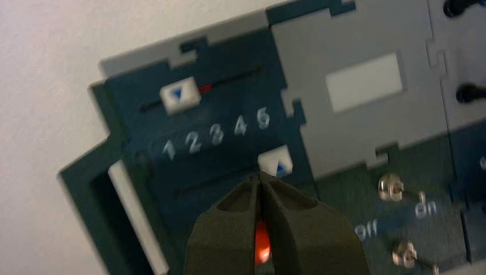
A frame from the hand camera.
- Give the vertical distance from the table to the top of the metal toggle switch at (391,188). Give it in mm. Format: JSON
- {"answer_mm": 89}
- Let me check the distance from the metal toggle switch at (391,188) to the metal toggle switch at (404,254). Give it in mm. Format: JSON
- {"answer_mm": 53}
